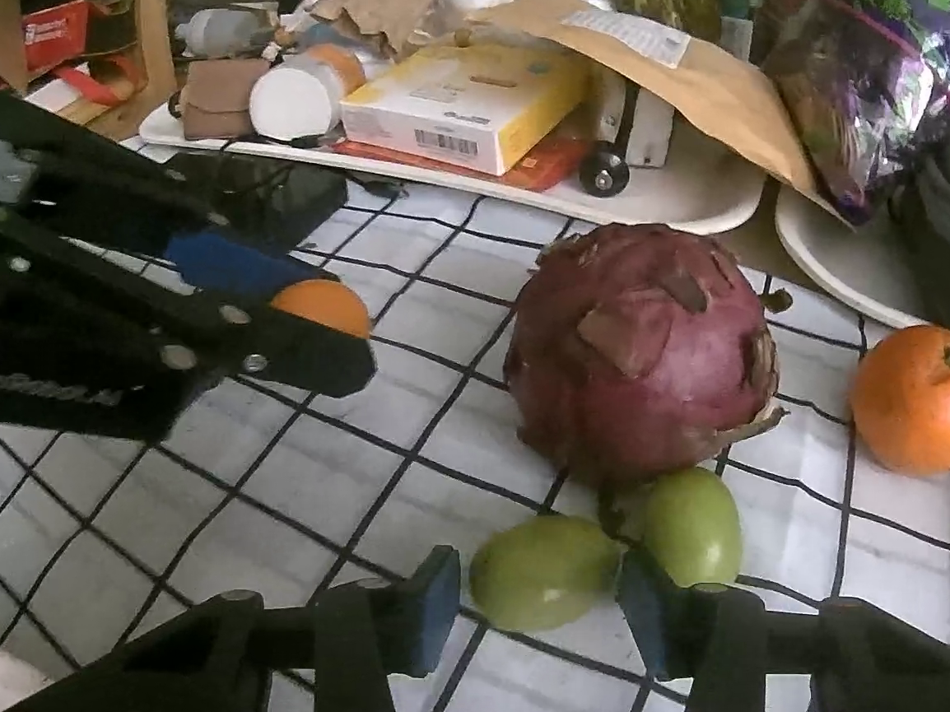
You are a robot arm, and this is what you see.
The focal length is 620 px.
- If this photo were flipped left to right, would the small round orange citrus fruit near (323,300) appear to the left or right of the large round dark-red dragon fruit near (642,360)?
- right
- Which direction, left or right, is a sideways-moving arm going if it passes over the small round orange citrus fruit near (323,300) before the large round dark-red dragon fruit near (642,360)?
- right
